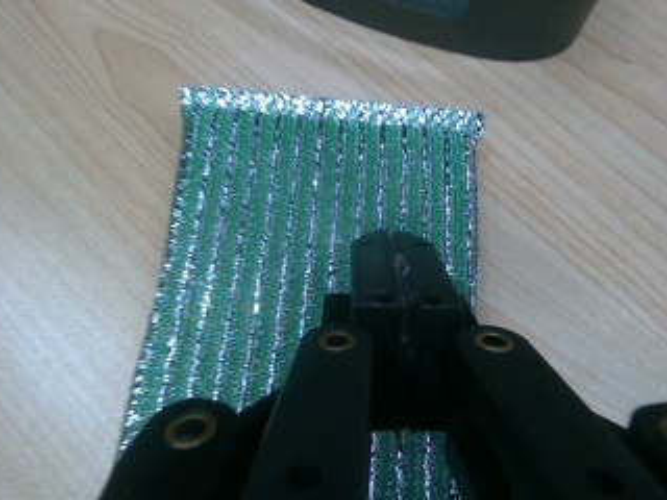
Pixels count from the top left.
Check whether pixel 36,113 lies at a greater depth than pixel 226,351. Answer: yes
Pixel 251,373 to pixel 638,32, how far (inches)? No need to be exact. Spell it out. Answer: seven inches
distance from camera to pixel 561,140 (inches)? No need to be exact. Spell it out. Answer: six inches
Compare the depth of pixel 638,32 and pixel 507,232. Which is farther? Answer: pixel 638,32
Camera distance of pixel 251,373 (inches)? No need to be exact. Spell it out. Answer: five inches
